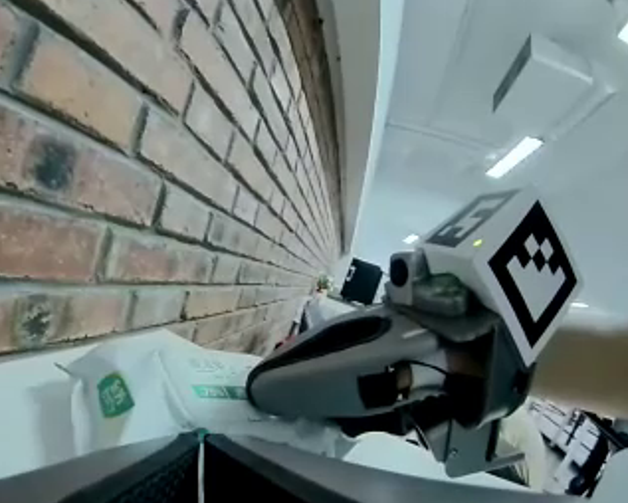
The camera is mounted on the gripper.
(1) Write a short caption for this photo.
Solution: Gripper device beside a brick wall
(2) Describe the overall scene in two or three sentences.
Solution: A grey handheld device with a white cube mounted on it is next to a white package with green printing on a white surface. A brick wall runs along the left side, and a white ceiling with bright lights is visible at the upper right. Dark gripper parts show along the bottom edge, and the background is cluttered and blurry.
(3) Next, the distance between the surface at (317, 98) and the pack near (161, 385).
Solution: 86.8 cm
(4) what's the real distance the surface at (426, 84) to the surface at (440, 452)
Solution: 364.2 cm
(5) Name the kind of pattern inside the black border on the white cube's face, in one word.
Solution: Checkered
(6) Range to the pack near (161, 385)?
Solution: 13.7 cm
